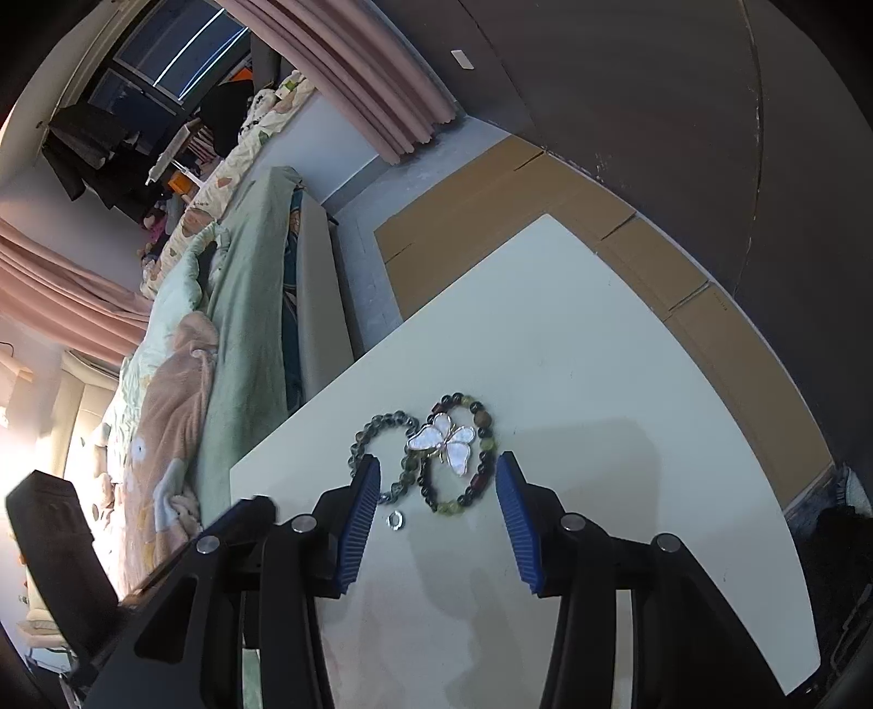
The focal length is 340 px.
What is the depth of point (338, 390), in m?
0.285
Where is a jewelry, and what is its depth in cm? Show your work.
Position in the image: (480, 417)
Opposite edges: (452, 514), (463, 394)
Apparent size = √((463 - 452)² + (514 - 394)²) = 121 px
Real size ≈ 7.4 cm
Depth = focal length · real size / apparent size = 340 · 7.4 / 121 = 20.8 cm
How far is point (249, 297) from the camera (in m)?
0.606
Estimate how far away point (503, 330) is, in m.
0.214
